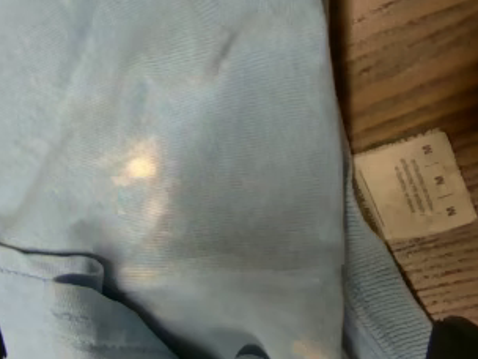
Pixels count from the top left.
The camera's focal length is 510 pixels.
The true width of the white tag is 2.3 cm.
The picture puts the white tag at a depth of 13.3 cm.
